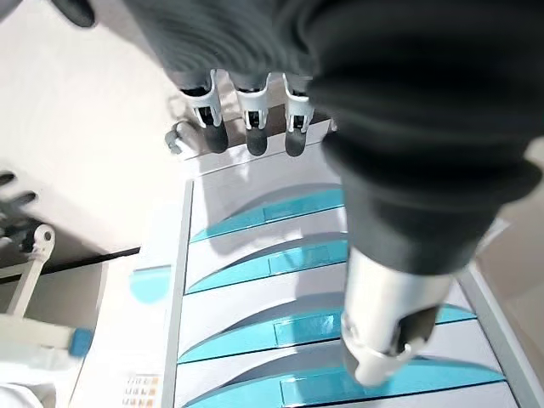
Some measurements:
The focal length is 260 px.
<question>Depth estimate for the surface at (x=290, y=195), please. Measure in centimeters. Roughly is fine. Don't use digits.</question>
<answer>Fifty-six centimetres</answer>
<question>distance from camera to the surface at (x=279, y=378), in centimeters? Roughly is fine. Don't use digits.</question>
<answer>Thirty-seven centimetres</answer>
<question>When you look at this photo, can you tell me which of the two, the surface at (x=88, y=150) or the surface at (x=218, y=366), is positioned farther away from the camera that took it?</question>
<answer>The surface at (x=88, y=150)</answer>
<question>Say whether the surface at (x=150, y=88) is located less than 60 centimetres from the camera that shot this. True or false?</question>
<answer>False</answer>
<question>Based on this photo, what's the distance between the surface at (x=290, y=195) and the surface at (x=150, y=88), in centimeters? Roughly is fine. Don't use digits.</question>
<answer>Fifty-four centimetres</answer>
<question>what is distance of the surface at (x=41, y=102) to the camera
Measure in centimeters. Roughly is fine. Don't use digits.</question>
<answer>Seventy-six centimetres</answer>
